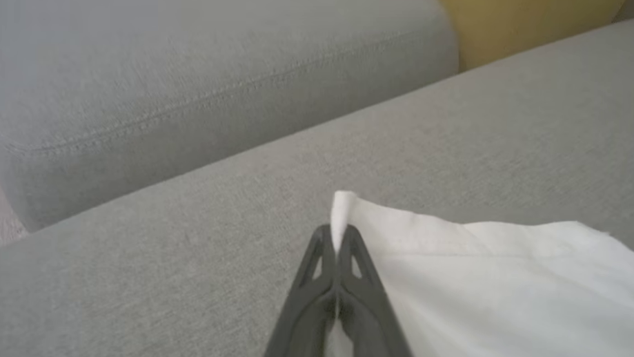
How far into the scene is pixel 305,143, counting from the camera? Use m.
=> around 0.24 metres
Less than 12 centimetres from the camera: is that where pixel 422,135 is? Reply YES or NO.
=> NO
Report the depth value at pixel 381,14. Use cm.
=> around 41 centimetres
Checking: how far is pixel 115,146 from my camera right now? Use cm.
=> around 30 centimetres
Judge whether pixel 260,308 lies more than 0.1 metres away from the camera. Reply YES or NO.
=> YES
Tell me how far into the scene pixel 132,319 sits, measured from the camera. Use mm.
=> around 149 millimetres
